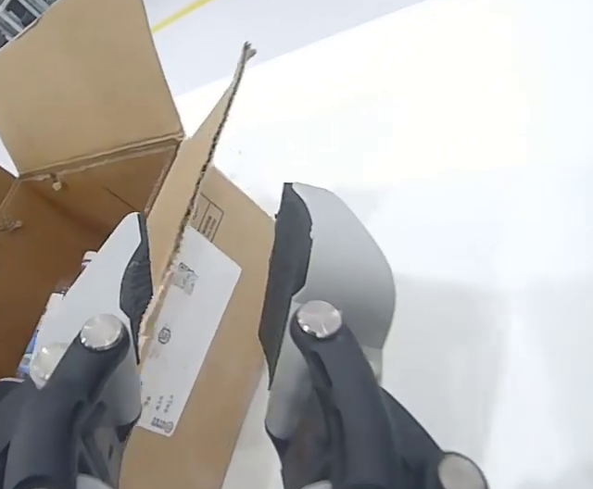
(1) What distance separates the point at x=568, y=481 from the camera? In mm, please. Answer in JSON.
Solution: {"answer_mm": 240}
(2) How far off is the point at x=406, y=237 from whoever took this picture? In mm, please. Answer in JSON.
Solution: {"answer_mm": 356}
(3) Is it the point at x=401, y=197 or the point at x=44, y=194 that's farther from the camera? Answer in JSON.
Solution: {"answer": "point at x=44, y=194"}
(4) From this vantage point, how far off is the point at x=508, y=38? In mm, please. Answer in JSON.
Solution: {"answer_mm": 393}
(5) How far is the point at x=466, y=124 from where the picture was taken? In mm, please. Answer in JSON.
Solution: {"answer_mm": 375}
(6) How far away does the point at x=584, y=365 sit from the point where this was shot? In mm, please. Answer in JSON.
Solution: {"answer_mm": 261}
